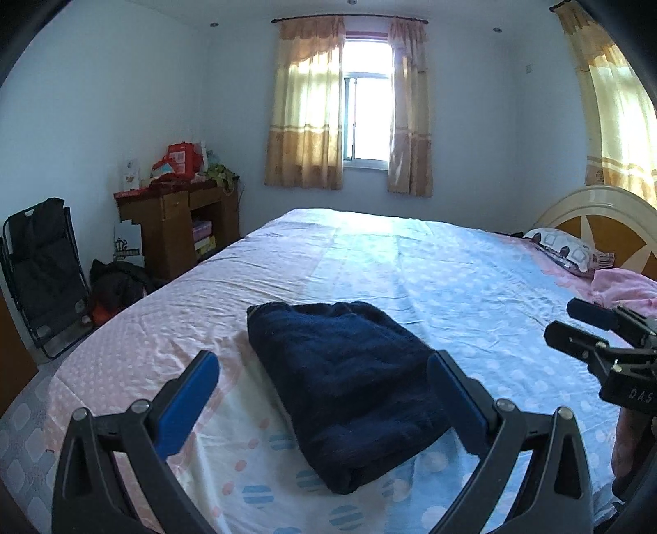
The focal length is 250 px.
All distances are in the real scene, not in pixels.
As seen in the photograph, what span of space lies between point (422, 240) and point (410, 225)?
32.8 cm

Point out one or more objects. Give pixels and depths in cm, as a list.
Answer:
- polka-dot bedsheet [472,287]: 61.7 cm

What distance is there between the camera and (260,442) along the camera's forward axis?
22.8cm

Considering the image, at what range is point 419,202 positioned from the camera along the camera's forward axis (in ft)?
6.90

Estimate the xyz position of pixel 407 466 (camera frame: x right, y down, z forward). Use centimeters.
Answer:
(9.3, 19.9, 20.3)

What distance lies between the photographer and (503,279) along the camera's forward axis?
2.190 feet

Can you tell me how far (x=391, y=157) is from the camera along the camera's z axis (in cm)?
195.3

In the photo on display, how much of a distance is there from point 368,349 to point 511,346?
318 mm

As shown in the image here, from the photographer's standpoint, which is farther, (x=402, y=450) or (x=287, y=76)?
(x=287, y=76)

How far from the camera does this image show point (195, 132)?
2.09m

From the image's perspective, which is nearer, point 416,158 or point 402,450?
point 402,450

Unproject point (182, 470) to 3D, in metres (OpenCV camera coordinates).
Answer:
(-0.143, 0.196, 0.175)

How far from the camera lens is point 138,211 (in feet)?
4.67

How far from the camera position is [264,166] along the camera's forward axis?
2.24m

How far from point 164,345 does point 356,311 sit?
13.16 inches

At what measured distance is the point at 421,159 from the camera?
1.89 metres

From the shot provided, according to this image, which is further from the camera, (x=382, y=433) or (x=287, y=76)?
(x=287, y=76)

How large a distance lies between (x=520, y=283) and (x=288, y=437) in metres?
0.83
